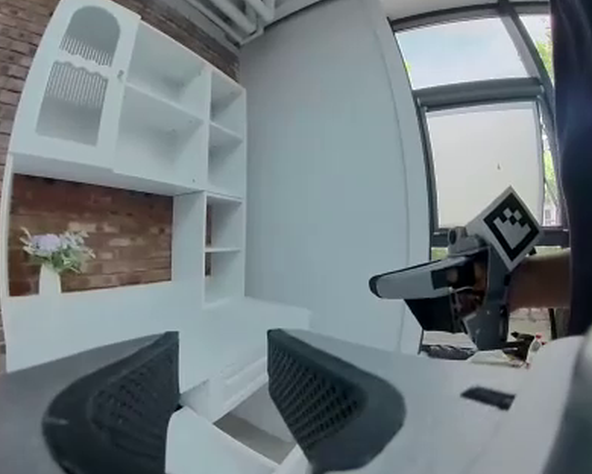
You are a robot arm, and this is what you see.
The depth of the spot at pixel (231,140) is 1.14 m.
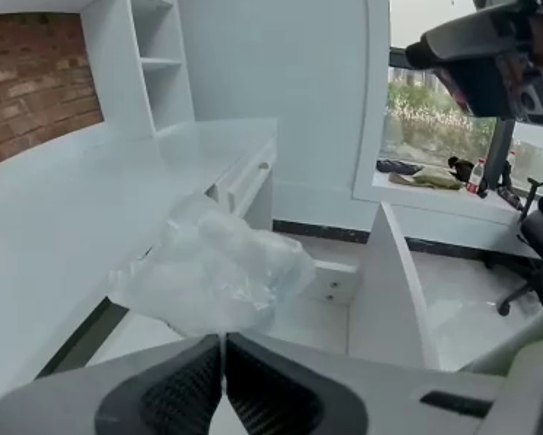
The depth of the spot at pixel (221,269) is 0.12 m.
